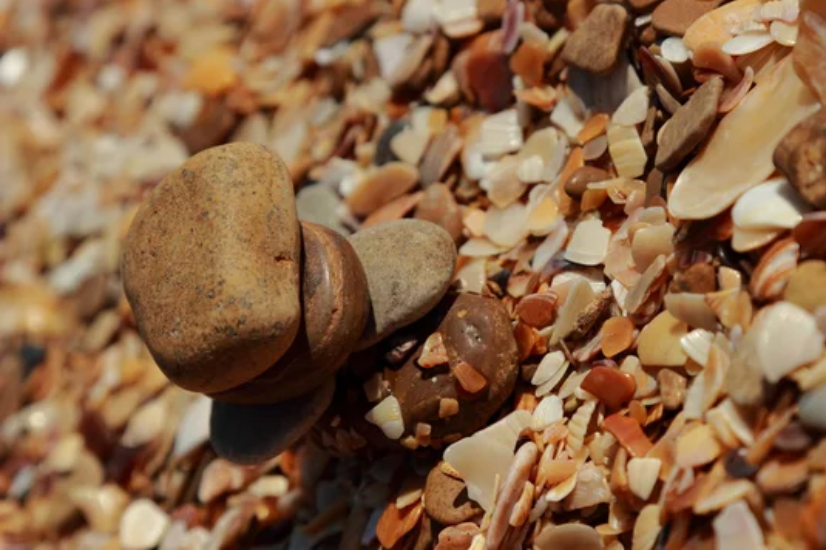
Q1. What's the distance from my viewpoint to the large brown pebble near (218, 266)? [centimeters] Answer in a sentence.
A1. From the lens, the large brown pebble near (218, 266) is about 25.5 centimeters away.

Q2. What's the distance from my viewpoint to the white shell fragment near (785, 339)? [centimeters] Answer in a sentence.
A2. From the lens, the white shell fragment near (785, 339) is about 22.8 centimeters away.

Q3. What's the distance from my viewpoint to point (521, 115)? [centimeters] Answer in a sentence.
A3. From the lens, point (521, 115) is about 31.5 centimeters away.

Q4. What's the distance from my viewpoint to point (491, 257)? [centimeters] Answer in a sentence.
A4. From the lens, point (491, 257) is about 30.1 centimeters away.

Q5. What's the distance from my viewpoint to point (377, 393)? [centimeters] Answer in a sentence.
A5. From the lens, point (377, 393) is about 27.8 centimeters away.

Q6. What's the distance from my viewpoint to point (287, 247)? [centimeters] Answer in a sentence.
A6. From the lens, point (287, 247) is about 26.1 centimeters away.

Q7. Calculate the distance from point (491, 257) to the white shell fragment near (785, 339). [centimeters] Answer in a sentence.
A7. The 3D distance between point (491, 257) and the white shell fragment near (785, 339) comes to 8.4 centimeters.

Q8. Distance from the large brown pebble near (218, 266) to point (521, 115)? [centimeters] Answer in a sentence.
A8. Going straight from point (521, 115) to the large brown pebble near (218, 266) covers 8.5 centimeters.

